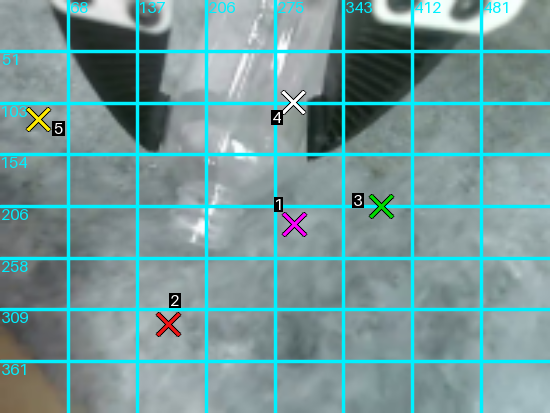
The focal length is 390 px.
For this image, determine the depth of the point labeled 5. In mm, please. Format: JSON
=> {"result_mm": 143}
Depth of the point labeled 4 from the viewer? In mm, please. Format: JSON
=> {"result_mm": 134}
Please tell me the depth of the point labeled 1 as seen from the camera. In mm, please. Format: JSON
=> {"result_mm": 127}
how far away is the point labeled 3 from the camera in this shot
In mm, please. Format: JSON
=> {"result_mm": 130}
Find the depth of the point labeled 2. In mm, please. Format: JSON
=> {"result_mm": 116}
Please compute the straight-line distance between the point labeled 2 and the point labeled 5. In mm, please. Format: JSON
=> {"result_mm": 91}
